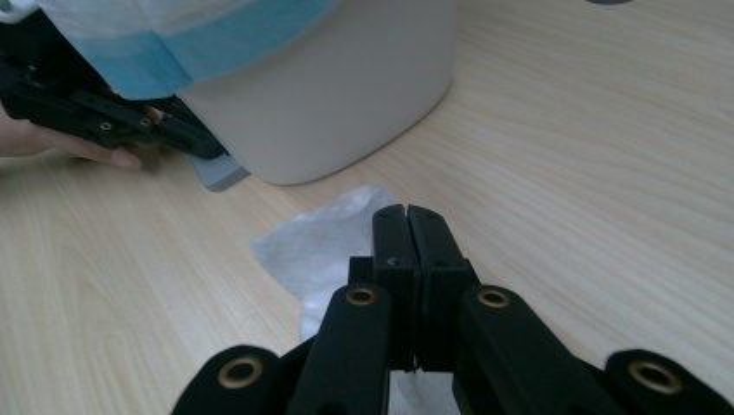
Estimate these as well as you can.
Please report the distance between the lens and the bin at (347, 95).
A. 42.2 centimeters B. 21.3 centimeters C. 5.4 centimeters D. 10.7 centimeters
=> B
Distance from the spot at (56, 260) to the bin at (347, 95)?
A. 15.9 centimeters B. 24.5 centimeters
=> B
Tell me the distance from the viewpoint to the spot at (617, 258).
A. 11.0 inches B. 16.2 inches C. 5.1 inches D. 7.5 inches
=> D
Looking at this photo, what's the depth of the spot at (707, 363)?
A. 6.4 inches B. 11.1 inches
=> A
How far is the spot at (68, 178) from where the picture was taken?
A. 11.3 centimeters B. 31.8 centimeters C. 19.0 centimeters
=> B
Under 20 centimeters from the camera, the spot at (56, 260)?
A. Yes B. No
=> B
